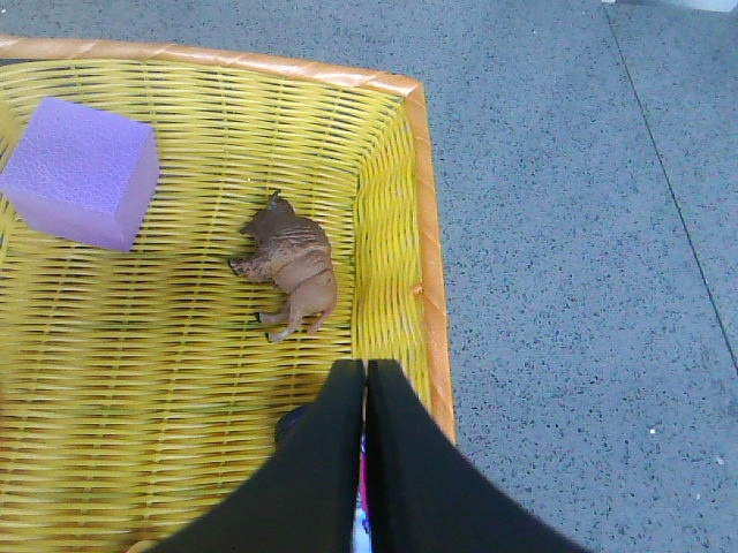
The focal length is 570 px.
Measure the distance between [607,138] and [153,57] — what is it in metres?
0.353

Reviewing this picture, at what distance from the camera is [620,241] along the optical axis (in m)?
0.432

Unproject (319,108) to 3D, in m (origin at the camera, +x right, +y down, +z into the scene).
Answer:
(-0.031, -0.105, 0.385)

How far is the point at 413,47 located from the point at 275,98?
6.35 inches

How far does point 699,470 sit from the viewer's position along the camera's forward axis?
36.6cm

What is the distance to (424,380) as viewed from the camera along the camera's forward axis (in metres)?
0.300

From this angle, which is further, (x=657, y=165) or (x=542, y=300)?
(x=657, y=165)

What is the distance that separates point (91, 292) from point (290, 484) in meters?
0.315

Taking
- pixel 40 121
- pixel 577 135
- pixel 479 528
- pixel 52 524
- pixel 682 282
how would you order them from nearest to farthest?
pixel 479 528, pixel 52 524, pixel 40 121, pixel 682 282, pixel 577 135

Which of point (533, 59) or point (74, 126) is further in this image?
point (533, 59)

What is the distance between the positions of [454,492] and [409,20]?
0.489 metres

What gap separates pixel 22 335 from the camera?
32.6 cm

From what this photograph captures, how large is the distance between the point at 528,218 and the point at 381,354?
17.1 cm

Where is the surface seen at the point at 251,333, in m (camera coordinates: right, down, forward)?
(-0.070, 0.043, 0.349)

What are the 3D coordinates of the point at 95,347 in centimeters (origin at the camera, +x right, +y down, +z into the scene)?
(-15.6, 4.9, 33.1)

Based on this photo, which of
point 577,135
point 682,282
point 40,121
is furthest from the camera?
point 577,135

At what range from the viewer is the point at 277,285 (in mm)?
353

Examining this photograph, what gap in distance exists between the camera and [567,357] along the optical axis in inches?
15.12

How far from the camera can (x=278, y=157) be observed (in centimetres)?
40.1

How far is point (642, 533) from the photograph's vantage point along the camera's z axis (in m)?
0.343

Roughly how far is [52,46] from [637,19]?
50.0cm

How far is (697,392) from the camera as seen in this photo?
0.389 meters
